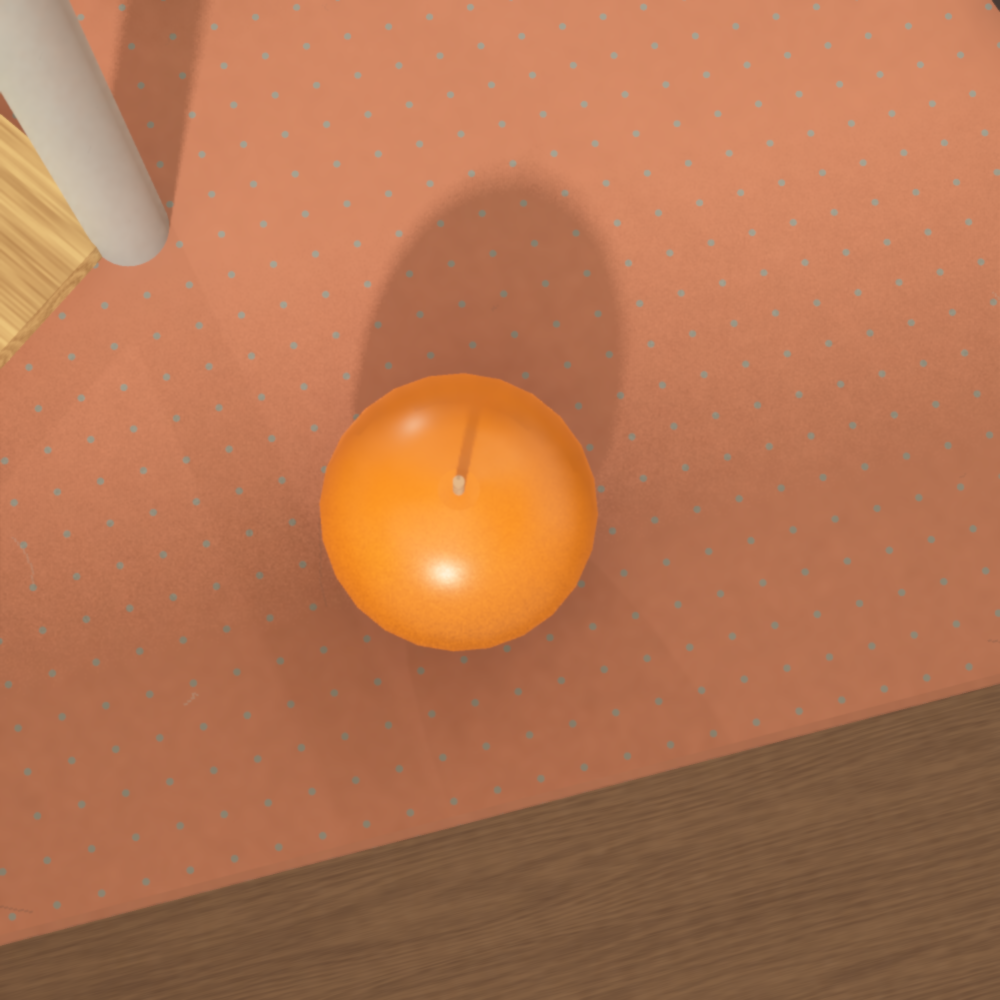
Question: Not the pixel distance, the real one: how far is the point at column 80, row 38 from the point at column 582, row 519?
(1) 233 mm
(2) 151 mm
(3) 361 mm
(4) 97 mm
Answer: 2

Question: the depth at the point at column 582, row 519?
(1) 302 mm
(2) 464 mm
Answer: 2

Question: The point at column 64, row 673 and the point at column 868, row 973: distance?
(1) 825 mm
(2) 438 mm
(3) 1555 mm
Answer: 1

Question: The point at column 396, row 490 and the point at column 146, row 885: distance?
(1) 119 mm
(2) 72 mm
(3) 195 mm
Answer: 1

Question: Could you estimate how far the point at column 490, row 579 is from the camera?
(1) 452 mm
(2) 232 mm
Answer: 1

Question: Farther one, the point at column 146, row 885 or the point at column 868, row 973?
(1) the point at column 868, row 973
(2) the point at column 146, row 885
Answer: 1

